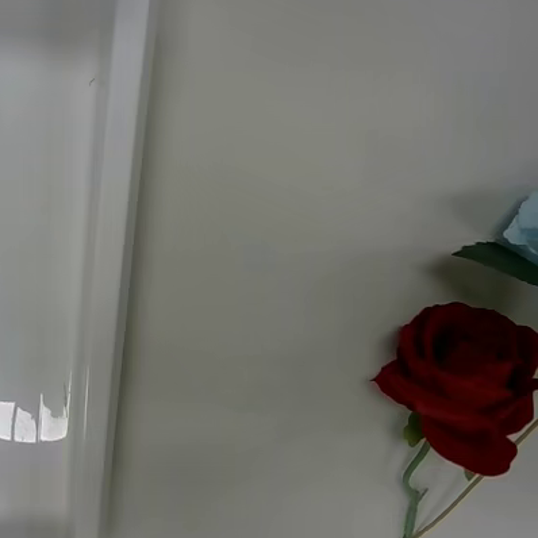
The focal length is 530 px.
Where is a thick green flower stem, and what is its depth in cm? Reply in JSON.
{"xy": [412, 495], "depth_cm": 36.8}
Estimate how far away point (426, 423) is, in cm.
28.8
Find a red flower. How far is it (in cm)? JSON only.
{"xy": [467, 383], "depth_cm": 26.7}
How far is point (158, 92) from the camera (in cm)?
24.3
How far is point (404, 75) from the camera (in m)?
0.261
